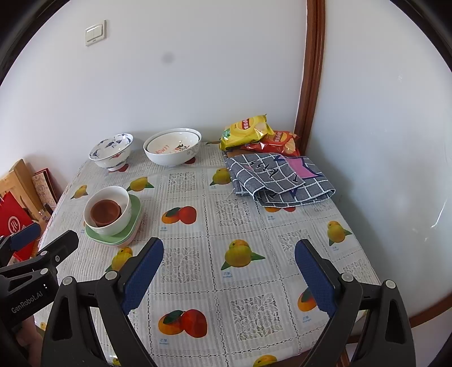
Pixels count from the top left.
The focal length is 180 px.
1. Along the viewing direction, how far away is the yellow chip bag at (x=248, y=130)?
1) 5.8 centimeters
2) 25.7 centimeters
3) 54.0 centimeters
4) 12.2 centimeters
3)
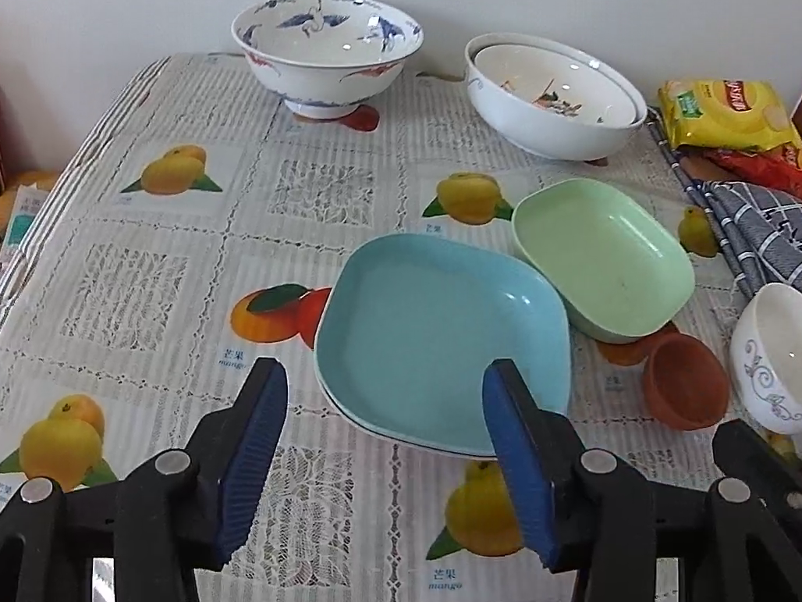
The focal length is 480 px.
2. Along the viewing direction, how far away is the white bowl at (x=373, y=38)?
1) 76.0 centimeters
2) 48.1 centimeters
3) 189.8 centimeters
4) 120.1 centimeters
2)
